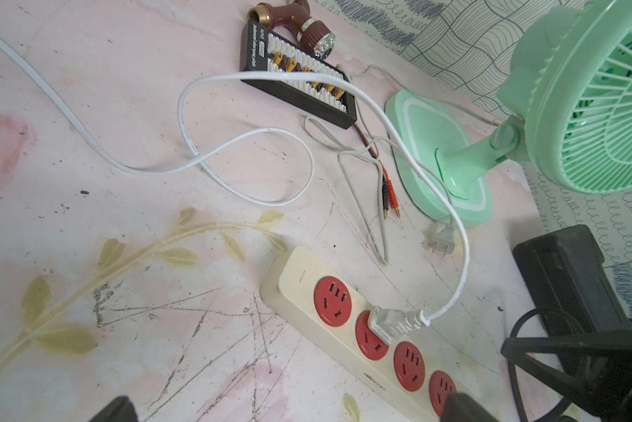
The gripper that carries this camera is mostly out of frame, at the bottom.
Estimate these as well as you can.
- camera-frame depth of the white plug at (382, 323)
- 258 millimeters from the camera.
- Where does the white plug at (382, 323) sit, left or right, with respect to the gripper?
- Right, that's it.
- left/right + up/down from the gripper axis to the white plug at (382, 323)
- The gripper should go 73 millimeters right and 91 millimeters down.
